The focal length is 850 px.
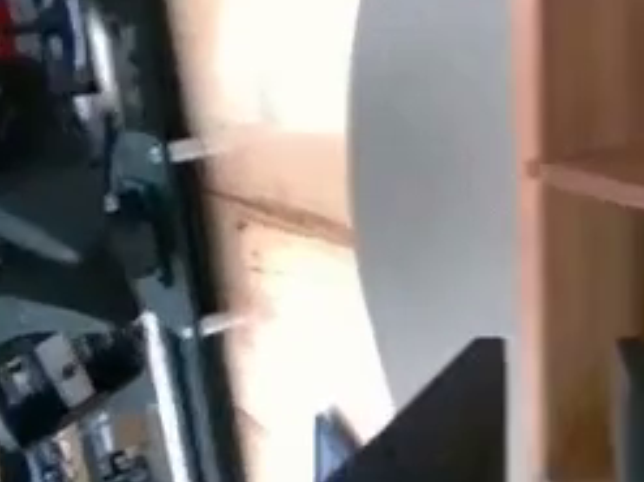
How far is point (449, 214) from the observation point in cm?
29.2

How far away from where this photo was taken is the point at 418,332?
1.078 ft

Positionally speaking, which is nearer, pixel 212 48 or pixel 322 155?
pixel 322 155

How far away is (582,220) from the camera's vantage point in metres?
0.179

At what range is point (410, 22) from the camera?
288 mm

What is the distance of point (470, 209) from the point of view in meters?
0.279

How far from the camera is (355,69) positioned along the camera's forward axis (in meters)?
0.328

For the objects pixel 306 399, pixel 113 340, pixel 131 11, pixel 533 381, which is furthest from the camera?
pixel 131 11

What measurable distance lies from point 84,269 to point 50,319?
1.8 cm

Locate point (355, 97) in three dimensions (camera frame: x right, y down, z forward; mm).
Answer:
(14, -56, 333)

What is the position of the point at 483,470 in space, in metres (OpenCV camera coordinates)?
(0.014, 0.020, 0.073)

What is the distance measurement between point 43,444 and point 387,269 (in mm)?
142

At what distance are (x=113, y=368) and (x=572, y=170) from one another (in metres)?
0.239

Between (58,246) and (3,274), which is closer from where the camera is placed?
(58,246)

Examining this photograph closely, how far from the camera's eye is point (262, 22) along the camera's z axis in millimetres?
397

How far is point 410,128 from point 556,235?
132 mm

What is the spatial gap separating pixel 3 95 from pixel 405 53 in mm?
126

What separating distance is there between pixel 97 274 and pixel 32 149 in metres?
0.040

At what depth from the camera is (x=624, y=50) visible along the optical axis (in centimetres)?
16.9

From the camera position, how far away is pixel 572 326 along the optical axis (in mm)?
186

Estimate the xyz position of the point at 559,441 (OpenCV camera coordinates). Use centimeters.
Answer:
(5.5, 4.7, 19.1)

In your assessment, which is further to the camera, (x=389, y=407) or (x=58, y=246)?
(x=389, y=407)

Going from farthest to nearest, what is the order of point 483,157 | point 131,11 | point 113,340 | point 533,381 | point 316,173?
point 131,11 → point 316,173 → point 113,340 → point 483,157 → point 533,381
